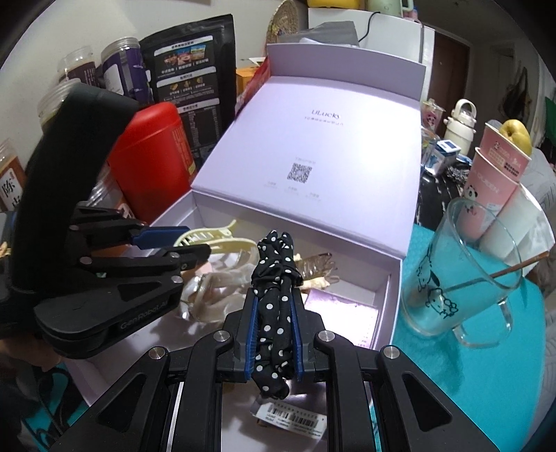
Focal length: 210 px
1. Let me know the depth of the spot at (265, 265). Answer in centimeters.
11.9 cm
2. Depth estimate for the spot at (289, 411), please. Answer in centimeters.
8.3 cm
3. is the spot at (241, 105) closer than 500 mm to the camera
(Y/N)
Y
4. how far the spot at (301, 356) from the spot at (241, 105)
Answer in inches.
11.0 in
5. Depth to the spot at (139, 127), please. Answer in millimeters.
159 mm
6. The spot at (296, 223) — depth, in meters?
0.177 m
